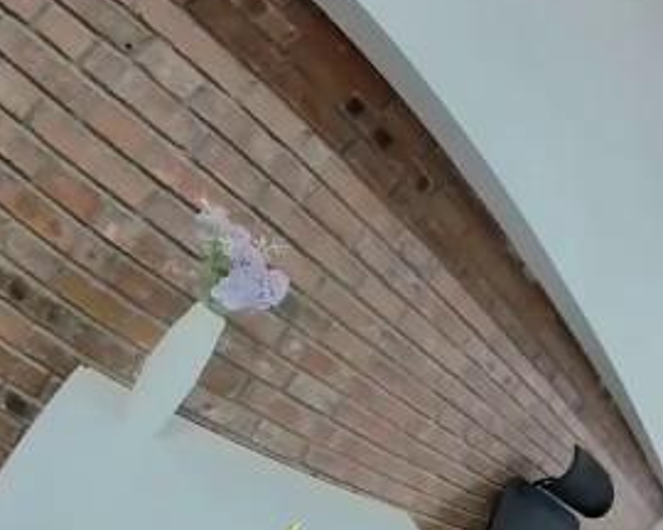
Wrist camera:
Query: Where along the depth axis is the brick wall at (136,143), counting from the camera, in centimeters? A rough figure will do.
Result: 60 cm, roughly.
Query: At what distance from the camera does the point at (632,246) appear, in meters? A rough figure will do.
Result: It's roughly 0.79 m from the lens.
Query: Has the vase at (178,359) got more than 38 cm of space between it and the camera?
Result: Yes
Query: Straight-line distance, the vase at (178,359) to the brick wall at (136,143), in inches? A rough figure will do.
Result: Roughly 14 in.
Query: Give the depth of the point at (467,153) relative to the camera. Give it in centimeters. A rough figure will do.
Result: 65 cm, roughly.
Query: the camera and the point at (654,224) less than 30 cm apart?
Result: No
